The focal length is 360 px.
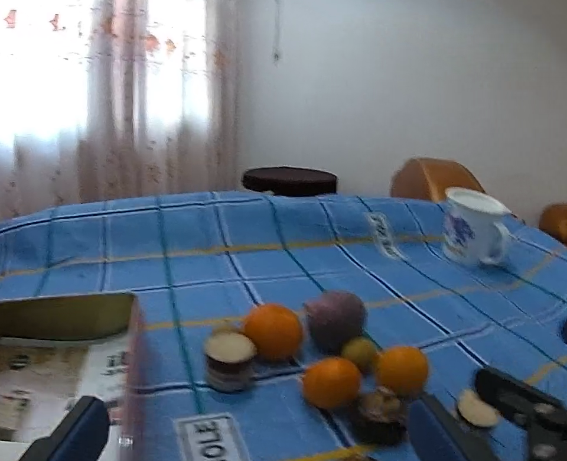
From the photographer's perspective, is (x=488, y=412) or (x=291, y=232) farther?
(x=291, y=232)

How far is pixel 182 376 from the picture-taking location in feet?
0.774

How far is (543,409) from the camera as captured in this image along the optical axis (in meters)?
0.104

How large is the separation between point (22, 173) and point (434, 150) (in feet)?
8.172

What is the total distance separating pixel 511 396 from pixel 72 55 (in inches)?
61.02

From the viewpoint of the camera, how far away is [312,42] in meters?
2.424

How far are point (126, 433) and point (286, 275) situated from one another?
287mm

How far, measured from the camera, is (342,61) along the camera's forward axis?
2425 mm

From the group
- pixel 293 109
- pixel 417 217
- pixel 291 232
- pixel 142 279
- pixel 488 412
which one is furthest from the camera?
pixel 293 109

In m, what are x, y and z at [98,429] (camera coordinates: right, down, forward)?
(-0.056, 0.059, 0.087)

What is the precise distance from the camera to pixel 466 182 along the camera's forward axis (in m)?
1.440

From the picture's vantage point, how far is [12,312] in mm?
235

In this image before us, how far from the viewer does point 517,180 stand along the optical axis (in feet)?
7.784

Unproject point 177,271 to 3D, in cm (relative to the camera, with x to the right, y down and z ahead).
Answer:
(-12.3, 4.6, 40.4)

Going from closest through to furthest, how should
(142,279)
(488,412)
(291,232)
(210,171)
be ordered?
(488,412) < (142,279) < (291,232) < (210,171)

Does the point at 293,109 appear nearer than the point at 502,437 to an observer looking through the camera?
No

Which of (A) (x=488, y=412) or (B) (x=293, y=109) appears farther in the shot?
(B) (x=293, y=109)

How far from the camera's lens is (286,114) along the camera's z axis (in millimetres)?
2605

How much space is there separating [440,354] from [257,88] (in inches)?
102.55

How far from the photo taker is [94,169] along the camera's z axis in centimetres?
133.2

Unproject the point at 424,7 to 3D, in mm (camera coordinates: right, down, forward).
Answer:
(1047, -1693, 2167)

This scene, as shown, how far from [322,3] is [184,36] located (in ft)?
3.677

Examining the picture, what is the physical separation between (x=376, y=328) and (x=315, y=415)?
0.128 m
